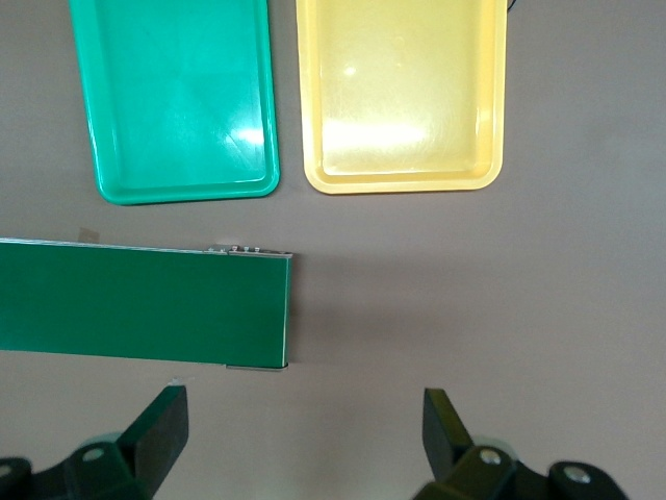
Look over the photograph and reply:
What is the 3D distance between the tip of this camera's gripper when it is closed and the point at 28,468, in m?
0.091

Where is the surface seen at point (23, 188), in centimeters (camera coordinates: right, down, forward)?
(-44.9, -9.1, 57.3)

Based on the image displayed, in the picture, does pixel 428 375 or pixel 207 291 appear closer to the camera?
pixel 207 291

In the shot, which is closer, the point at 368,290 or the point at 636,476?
the point at 368,290

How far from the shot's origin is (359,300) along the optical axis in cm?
59.2

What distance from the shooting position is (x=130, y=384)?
0.618 metres

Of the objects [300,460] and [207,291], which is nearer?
[207,291]

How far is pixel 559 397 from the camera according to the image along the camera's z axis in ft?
2.007

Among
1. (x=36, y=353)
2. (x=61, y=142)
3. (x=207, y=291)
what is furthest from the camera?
(x=36, y=353)

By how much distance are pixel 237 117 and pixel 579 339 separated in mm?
591

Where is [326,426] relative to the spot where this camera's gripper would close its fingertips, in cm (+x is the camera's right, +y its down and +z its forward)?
(-0.4, 21.2, 46.1)

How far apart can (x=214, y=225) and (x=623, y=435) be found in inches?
27.63

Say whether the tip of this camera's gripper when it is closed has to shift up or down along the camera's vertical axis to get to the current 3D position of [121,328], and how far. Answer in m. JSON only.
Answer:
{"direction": "down", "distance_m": 0.042}

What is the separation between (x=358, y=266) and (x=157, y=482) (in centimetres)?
46.9

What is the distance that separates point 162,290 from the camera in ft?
1.716

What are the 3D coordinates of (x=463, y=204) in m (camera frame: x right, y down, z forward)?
(0.180, -0.066, 0.568)

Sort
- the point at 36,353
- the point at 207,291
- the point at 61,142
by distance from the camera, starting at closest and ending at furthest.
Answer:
the point at 207,291, the point at 61,142, the point at 36,353

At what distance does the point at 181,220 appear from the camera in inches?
22.71

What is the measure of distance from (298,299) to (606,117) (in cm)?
49.8

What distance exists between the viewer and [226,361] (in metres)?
0.536

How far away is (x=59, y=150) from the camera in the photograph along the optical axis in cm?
56.4

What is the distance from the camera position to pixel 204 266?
0.519m

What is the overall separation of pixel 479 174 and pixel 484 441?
1.337ft

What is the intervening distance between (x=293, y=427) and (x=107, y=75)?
1.893 ft

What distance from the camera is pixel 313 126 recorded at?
541mm

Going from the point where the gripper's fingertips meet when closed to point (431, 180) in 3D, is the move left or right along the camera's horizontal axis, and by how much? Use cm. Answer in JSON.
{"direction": "right", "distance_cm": 14.0}

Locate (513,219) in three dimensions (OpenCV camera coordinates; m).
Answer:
(0.253, -0.046, 0.570)
